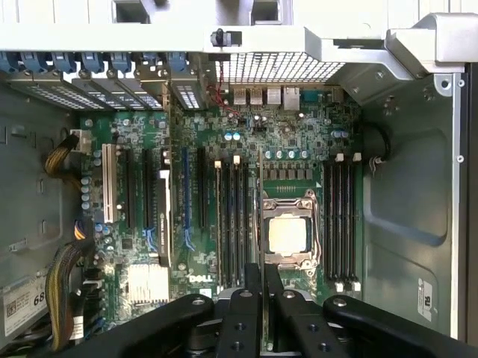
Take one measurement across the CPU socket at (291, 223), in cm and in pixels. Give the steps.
Physical size ≈ 8.1 cm
Edge pixels: (290, 199), (293, 268)
Size in the image = √((293 − 290)² + (268 − 199)²) = 69 px
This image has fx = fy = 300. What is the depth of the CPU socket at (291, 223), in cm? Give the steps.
Distance = focal length × physical size ÷ size in the image = 300 × 8.1 ÷ 69 = 35.2 cm
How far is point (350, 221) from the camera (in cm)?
34.2
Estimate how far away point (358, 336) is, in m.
0.093
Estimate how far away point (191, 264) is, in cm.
33.8
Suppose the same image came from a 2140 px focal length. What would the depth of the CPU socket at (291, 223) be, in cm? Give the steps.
Distance = focal length × physical size ÷ size in the image = 2140 × 8.1 ÷ 69 = 251.2 cm
